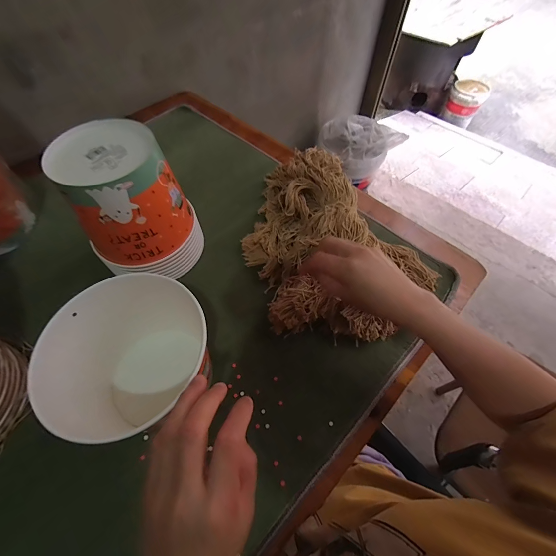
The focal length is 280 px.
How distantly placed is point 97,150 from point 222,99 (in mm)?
667

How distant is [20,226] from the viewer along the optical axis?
0.499 m

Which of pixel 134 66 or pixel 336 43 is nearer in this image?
pixel 134 66

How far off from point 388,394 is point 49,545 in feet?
1.544

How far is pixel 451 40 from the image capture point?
1.862m

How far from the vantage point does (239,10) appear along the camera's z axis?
777 mm

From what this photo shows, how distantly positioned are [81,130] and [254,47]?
2.451 feet

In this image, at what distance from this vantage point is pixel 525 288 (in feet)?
4.137

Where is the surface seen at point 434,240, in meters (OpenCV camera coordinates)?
(0.286, -0.067, 0.526)

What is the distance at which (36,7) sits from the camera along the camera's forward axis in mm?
517

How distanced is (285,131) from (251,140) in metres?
0.601

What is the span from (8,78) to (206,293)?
23.08 inches

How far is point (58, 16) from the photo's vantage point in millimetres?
541

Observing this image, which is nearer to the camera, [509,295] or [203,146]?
[203,146]

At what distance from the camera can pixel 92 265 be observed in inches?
19.76

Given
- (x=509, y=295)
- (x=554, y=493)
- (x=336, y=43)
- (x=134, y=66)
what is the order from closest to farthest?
(x=554, y=493), (x=134, y=66), (x=336, y=43), (x=509, y=295)

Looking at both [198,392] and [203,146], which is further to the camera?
[203,146]

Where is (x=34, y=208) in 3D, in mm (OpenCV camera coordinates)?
(-451, -127, 520)

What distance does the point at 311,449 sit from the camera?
13.64 inches

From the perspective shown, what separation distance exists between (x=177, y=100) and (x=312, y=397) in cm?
77.3

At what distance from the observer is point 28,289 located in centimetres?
45.5

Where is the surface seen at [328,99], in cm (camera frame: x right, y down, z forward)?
(22.3, -78.3, 126.8)

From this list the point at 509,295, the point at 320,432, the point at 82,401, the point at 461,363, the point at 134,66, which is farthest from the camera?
the point at 509,295
